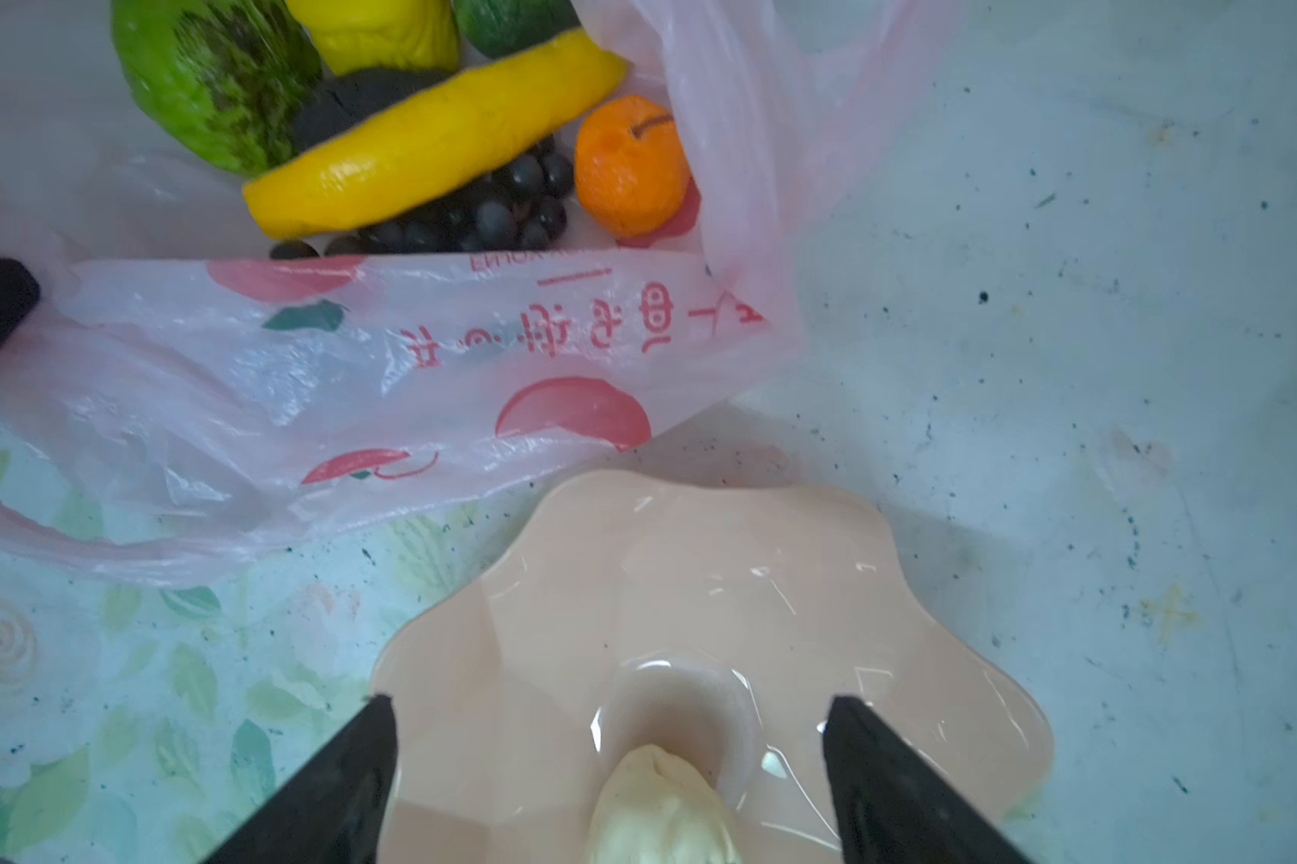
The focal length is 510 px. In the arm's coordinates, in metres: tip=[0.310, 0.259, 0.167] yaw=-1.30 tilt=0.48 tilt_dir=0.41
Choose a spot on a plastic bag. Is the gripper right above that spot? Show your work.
Plastic bag: at (371, 393)
Where the gripper would land: (627, 563)
Gap right in the image ≈ -0.093 m
Gap up in the image ≈ 0.067 m
Image right, in the arm's axes = (cos(yaw), sin(yaw)) = (cos(-1.30), sin(-1.30)) = (0.267, -0.964)
Image up, in the arm's axes = (-sin(yaw), cos(yaw)) = (0.964, 0.267)
Move = gap right × image right + gap up × image up = -0.093 × (0.267, -0.964) + 0.067 × (0.964, 0.267) = (0.040, 0.108) m
Target = tip + move = (0.310, 0.259) + (0.040, 0.108) = (0.350, 0.367) m
Distance to move = √(0.040² + 0.108²) = 0.115 m
Lined up (within 0.02 m)? 0.115 ≥ 0.02, so no
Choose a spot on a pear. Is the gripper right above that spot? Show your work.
Pear: at (655, 812)
Where the gripper would land: (627, 563)
Gap right in the image ≈ 0.010 m
Gap up in the image ≈ -0.080 m
Image right, in the arm's axes = (cos(yaw), sin(yaw)) = (cos(-1.30), sin(-1.30)) = (0.267, -0.964)
Image up, in the arm's axes = (-sin(yaw), cos(yaw)) = (0.964, 0.267)
Move = gap right × image right + gap up × image up = 0.010 × (0.267, -0.964) + (-0.080) × (0.964, 0.267) = (-0.074, -0.031) m
Target = tip + move = (0.310, 0.259) + (-0.074, -0.031) = (0.236, 0.228) m
Distance to move = √((-0.074)² + (-0.031)²) = 0.080 m
Lined up (within 0.02 m)? 0.080 ≥ 0.02, so no
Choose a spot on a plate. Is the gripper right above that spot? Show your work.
Plate: at (884, 622)
Where the gripper would land: (627, 563)
Gap right in the image ≈ 0.101 m
Gap up in the image ≈ -0.018 m
Image right, in the arm's axes = (cos(yaw), sin(yaw)) = (cos(-1.30), sin(-1.30)) = (0.267, -0.964)
Image up, in the arm's axes = (-sin(yaw), cos(yaw)) = (0.964, 0.267)
Move = gap right × image right + gap up × image up = 0.101 × (0.267, -0.964) + (-0.018) × (0.964, 0.267) = (0.010, -0.102) m
Target = tip + move = (0.310, 0.259) + (0.010, -0.102) = (0.320, 0.157) m
Distance to move = √(0.010² + (-0.102)²) = 0.102 m
Lined up (within 0.02 m)? 0.102 ≥ 0.02, so no
